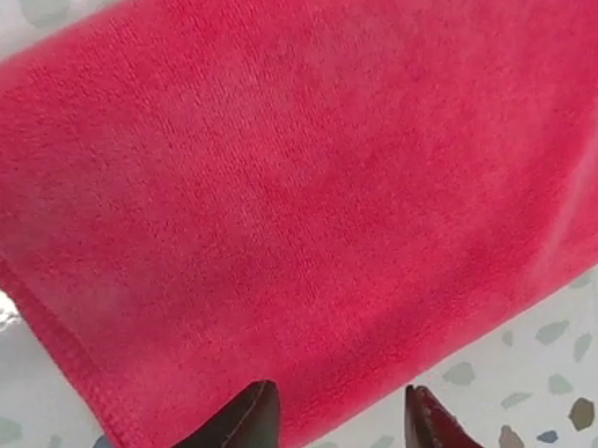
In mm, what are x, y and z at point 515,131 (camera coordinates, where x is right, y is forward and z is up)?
(78, 226, 34)

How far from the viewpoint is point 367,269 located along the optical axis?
22.7 centimetres

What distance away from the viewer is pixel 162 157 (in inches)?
7.90

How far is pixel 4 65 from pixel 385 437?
18.7cm

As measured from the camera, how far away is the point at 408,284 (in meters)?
0.231

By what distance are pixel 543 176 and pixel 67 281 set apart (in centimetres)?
16.8

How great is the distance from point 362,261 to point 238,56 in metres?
0.079

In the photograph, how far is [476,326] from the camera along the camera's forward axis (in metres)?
0.242

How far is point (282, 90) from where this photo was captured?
0.673 ft

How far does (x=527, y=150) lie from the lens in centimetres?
22.9

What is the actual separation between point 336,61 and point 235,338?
97 mm

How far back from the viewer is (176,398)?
0.219 metres

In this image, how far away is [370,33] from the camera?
20.8cm

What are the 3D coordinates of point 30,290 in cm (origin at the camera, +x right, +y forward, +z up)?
(-8.1, 20.0, -2.1)

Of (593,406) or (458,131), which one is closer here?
(458,131)

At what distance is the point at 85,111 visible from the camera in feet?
0.632

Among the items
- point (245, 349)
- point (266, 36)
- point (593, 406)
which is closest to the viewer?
point (266, 36)

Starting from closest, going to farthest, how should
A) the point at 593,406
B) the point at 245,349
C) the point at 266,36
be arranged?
1. the point at 266,36
2. the point at 245,349
3. the point at 593,406

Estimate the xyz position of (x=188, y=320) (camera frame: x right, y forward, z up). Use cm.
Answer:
(-3.6, 21.4, -3.2)

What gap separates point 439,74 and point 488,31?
0.074 ft

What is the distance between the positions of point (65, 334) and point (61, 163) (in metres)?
0.054

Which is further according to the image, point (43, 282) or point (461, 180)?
point (461, 180)
